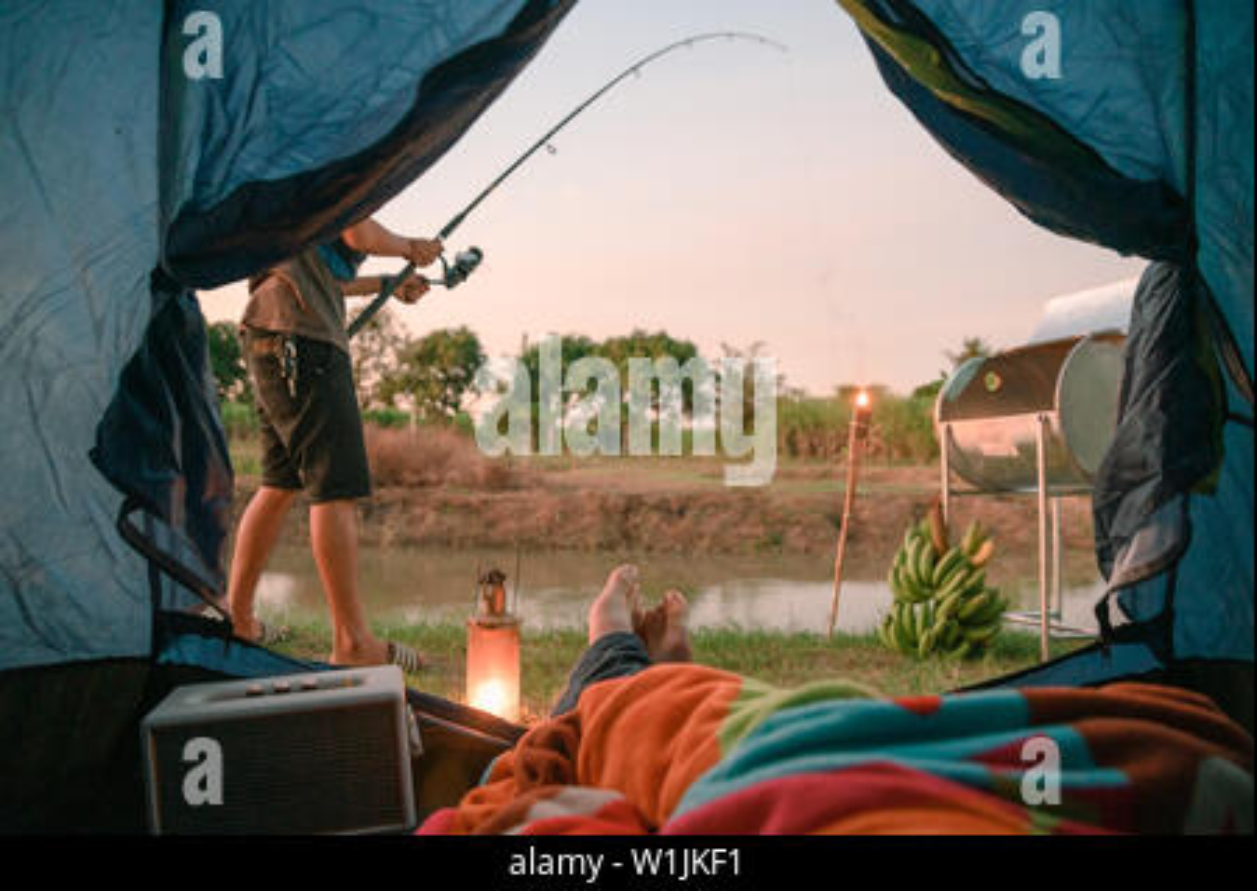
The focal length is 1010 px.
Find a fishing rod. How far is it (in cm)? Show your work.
Location: (467, 210)
Opposite edges: (350, 328), (747, 32)
Size in the image = √((747 - 350)² + (328 - 32)²) = 495 px
True size ≈ 136.6 cm
Depth = focal length · true size / size in the image = 1010 · 136.6 / 495 = 278.7 cm
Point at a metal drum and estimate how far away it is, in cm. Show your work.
Location: (1032, 411)
Opposite edges: (945, 453), (1121, 375)
Size in the image = √((1121 - 945)² + (453 - 375)²) = 193 px
True size ≈ 64.3 cm
Depth = focal length · true size / size in the image = 1010 · 64.3 / 193 = 336.5 cm
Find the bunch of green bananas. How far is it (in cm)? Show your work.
Location: (942, 593)
Opposite edges: (937, 512), (937, 652)
Size in the image = 652 - 512 = 140 px
True size ≈ 46.3 cm
Depth = focal length · true size / size in the image = 1010 · 46.3 / 140 = 334.0 cm
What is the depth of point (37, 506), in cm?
196.6
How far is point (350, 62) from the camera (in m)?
2.057
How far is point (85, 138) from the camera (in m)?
1.982
